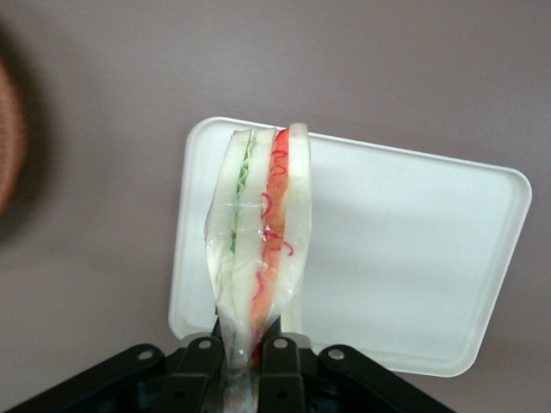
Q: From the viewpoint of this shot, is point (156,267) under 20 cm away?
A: no
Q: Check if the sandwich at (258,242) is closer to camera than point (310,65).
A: yes
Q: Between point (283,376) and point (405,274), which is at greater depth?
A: Point (405,274) sits farther back.
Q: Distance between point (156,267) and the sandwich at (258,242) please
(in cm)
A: I get 27.8 cm.
